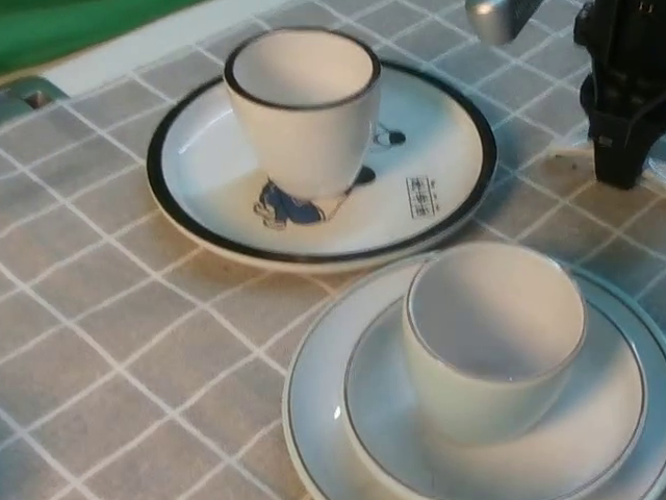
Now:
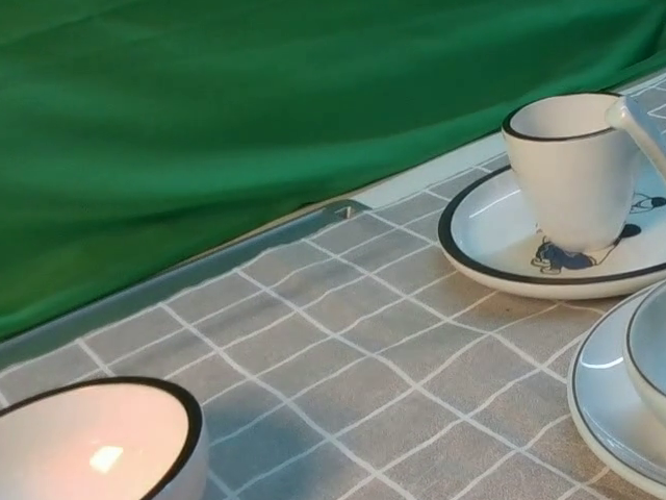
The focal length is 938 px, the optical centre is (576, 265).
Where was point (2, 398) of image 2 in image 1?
out of view
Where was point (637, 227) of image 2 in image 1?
[372, 172]
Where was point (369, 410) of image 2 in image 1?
[66, 397]
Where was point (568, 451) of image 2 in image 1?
[280, 466]
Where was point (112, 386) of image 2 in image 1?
out of view
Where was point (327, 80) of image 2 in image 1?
out of view
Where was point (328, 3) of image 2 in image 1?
out of view
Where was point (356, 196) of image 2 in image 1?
[49, 72]
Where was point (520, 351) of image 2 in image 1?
[236, 331]
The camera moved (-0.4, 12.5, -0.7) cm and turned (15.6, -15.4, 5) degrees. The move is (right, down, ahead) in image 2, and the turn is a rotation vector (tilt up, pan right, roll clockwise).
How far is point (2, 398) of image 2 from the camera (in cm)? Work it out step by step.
Same point in image 1: out of view, so can't triangulate
Depth ≈ 48.7 cm
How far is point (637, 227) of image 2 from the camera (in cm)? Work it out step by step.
Same point in image 1: (372, 172)
Lens distortion: small
With the camera's turn undone = (372, 172) rotated by (-15.6, 15.4, -5) degrees = (632, 437)
Shift in y = 437 − 227 = 210 px
Pixels from centre = 437 − 265 = 172 px
Depth = (focal length × move down − pixels from centre × move ahead) / shift = (938 × 12.5 − 172 × (-0.7)) / 210 = (11725 − (-120.4)) / 210 = 11845.4 / 210 = 56.4 cm
